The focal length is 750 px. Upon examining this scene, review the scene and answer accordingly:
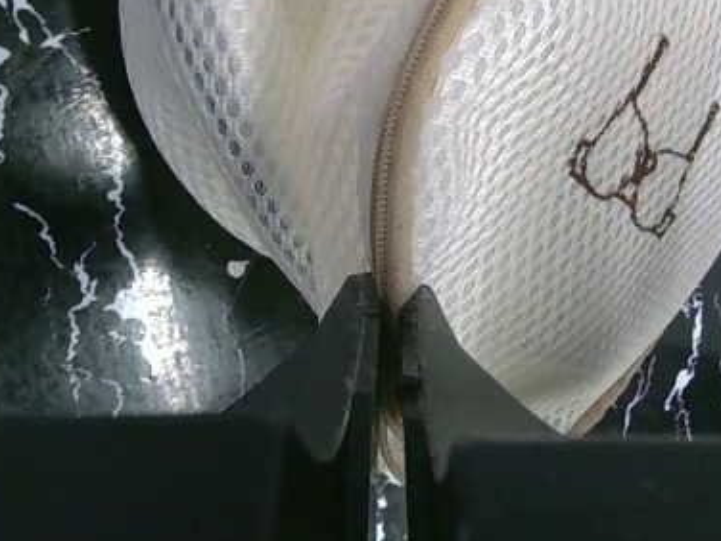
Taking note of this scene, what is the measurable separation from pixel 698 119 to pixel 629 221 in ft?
0.102

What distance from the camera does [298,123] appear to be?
14.4cm

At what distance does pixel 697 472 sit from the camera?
3.4cm

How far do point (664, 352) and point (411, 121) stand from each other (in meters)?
0.242

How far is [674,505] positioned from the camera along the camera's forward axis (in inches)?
1.30

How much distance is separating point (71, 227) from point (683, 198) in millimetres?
154

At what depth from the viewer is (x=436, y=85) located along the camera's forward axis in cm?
12.6

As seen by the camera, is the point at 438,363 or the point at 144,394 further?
the point at 144,394

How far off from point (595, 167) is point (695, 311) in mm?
199

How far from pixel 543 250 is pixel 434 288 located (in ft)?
0.105

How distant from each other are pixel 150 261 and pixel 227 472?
168 mm

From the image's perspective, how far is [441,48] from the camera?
0.124 metres

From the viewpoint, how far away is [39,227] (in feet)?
0.617

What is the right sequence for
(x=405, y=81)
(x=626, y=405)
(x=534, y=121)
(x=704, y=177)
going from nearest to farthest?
1. (x=405, y=81)
2. (x=534, y=121)
3. (x=704, y=177)
4. (x=626, y=405)

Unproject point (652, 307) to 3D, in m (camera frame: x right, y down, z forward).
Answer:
(0.076, 0.010, 0.191)

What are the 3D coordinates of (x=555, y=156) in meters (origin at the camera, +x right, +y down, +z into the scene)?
(0.040, -0.024, 0.151)

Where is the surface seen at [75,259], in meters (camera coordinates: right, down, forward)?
(-0.072, -0.003, 0.194)

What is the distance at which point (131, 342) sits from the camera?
206mm

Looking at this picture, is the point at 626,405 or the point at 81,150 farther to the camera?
the point at 626,405

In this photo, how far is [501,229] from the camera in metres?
0.148

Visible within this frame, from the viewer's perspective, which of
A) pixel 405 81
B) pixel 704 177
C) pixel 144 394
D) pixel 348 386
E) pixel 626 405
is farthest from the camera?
pixel 626 405

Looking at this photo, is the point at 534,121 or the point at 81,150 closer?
the point at 534,121

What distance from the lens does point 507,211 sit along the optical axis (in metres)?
0.148
